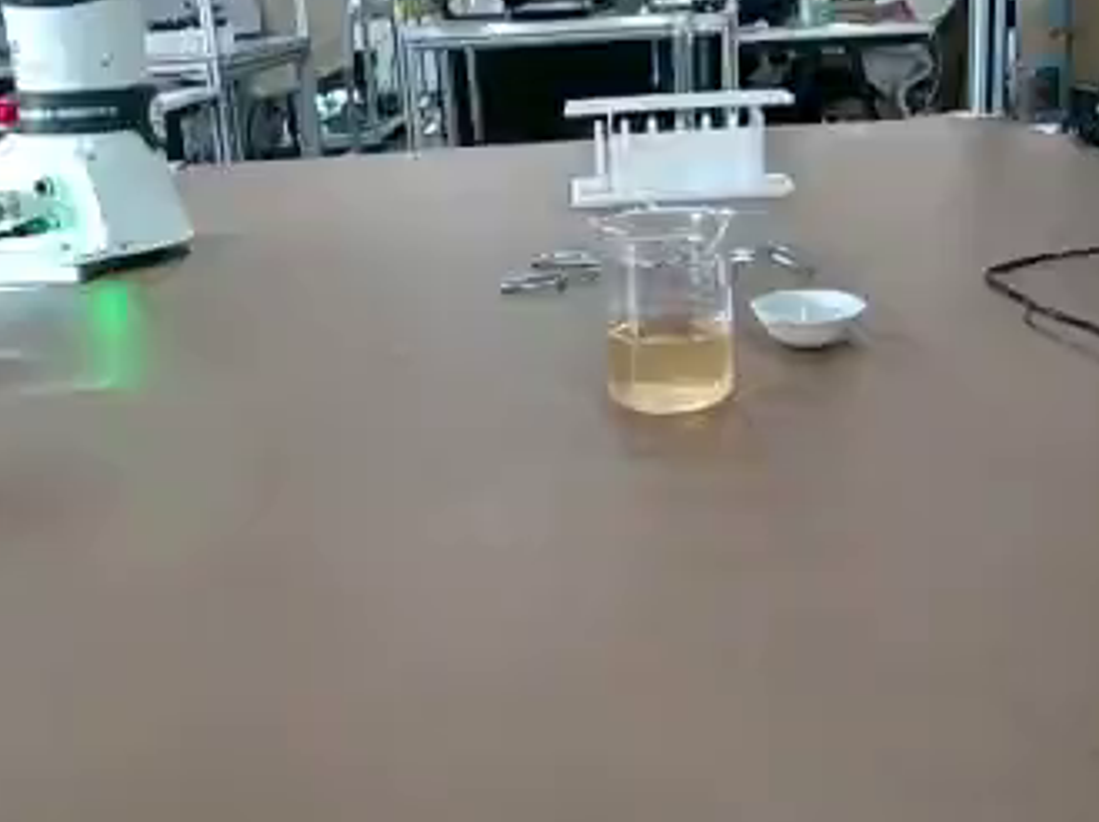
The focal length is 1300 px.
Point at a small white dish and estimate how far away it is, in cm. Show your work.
Pixel: (813, 319)
Endpoints: (759, 319), (856, 319)
Apparent size = 856 − 759 = 97 px
Actual size ≈ 5.7 cm
Depth = focal length × actual size ÷ apparent size = 1300 × 5.7 ÷ 97 = 76.4 cm
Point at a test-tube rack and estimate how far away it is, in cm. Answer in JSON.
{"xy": [663, 145], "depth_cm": 129.7}
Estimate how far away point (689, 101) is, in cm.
127.8
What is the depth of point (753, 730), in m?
0.41
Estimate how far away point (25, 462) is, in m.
0.67
